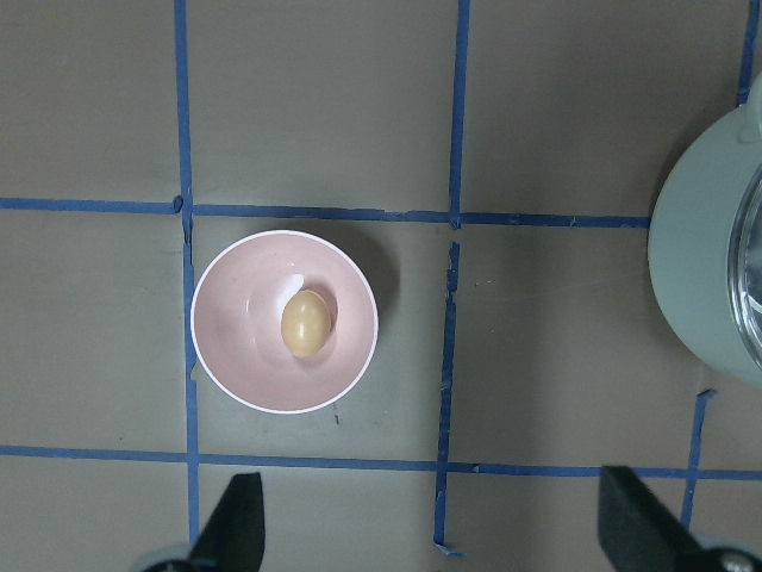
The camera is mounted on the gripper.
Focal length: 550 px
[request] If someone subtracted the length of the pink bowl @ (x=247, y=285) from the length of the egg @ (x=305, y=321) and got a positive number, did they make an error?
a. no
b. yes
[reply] b
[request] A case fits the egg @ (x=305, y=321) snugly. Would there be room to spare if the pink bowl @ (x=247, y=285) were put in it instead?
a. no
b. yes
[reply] a
